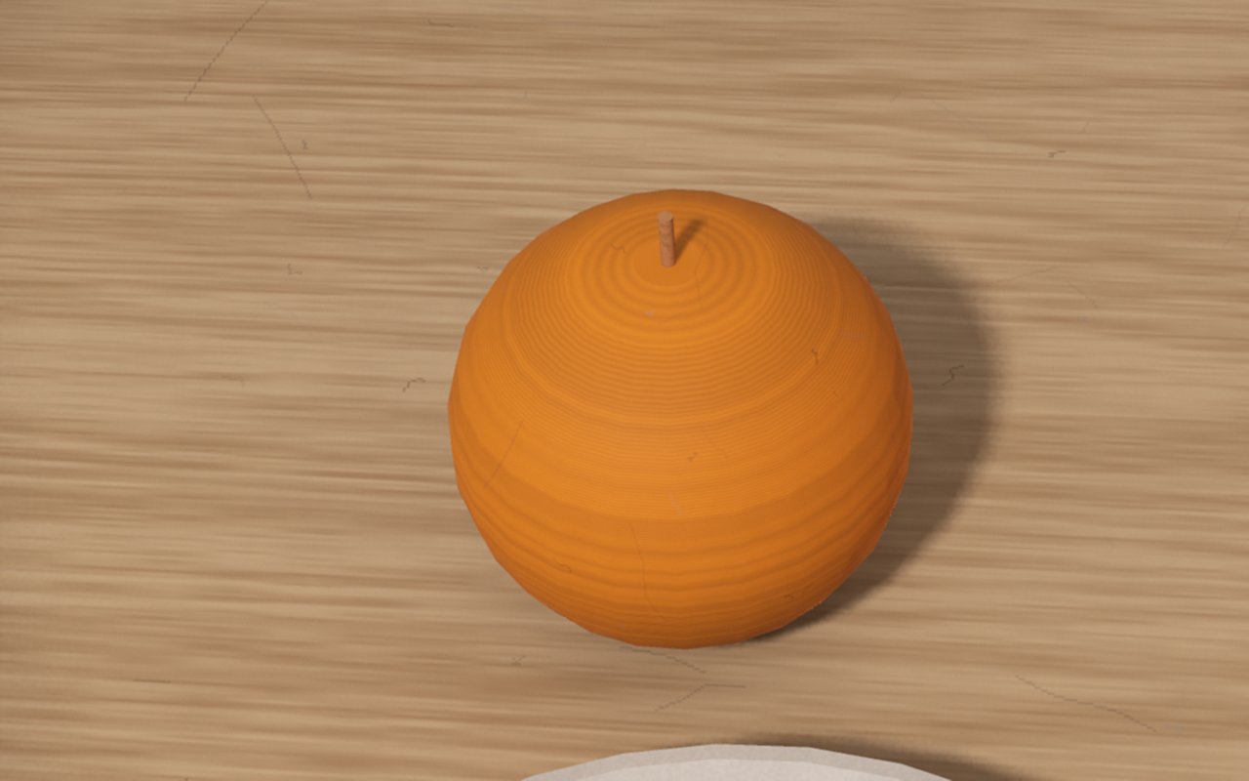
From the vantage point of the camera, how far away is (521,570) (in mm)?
523

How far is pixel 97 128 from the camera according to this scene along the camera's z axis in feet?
2.167

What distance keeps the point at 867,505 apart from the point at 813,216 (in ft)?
0.399

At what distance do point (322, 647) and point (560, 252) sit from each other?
0.289 feet

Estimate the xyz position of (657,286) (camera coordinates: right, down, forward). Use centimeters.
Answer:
(0.5, -1.7, 50.8)

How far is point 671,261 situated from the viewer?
1.675 feet

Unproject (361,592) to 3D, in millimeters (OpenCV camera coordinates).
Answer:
(-48, 36, 564)

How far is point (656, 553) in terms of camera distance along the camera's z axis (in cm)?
50.5

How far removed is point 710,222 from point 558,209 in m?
0.116

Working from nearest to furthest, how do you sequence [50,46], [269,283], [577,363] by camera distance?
[577,363], [269,283], [50,46]

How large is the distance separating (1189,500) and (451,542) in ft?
0.442

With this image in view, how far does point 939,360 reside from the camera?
59.6cm

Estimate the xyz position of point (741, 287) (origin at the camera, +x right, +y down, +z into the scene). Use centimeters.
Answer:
(1.9, -1.7, 50.9)

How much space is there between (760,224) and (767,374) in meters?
0.033

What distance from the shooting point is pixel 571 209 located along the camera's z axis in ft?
2.077

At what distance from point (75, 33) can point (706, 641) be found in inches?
9.40

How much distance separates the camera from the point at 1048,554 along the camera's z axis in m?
0.560

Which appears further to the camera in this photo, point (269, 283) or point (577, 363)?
point (269, 283)

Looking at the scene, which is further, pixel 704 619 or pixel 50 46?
pixel 50 46

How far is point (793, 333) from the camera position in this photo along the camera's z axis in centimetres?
50.7

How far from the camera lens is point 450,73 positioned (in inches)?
26.21

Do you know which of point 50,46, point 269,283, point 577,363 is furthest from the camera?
point 50,46
